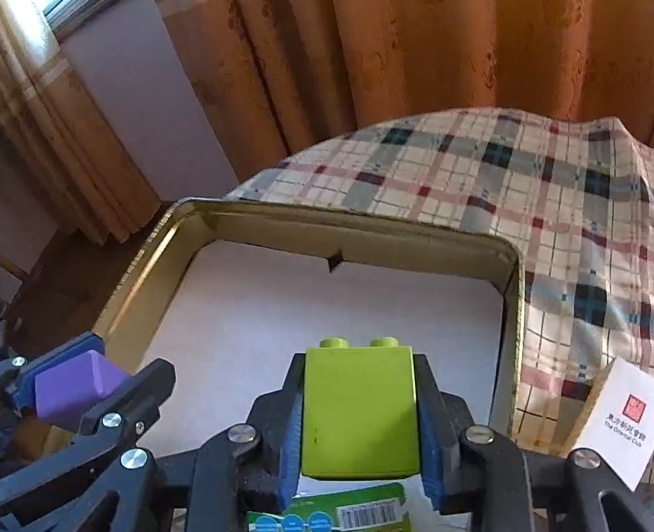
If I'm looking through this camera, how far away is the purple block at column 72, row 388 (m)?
about 0.106 m
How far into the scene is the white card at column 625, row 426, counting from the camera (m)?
about 0.103 m
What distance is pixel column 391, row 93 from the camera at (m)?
about 0.536 m
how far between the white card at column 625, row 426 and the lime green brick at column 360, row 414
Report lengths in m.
about 0.120 m
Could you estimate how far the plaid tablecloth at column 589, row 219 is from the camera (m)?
about 0.195 m
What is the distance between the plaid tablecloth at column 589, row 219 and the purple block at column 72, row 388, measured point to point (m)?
about 0.295 m
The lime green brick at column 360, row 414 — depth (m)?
about 0.091 m
